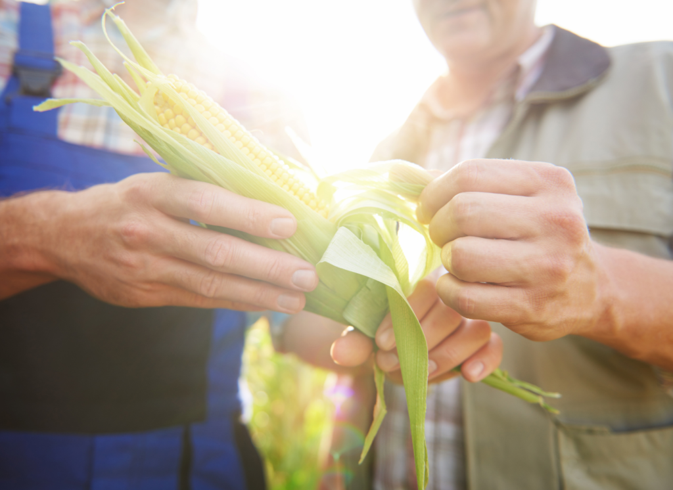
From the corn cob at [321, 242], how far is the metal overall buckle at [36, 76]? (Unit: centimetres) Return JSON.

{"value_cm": 31.0}

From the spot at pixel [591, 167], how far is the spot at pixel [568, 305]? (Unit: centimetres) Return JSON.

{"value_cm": 19.1}

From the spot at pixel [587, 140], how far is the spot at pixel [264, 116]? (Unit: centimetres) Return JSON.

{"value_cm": 31.9}

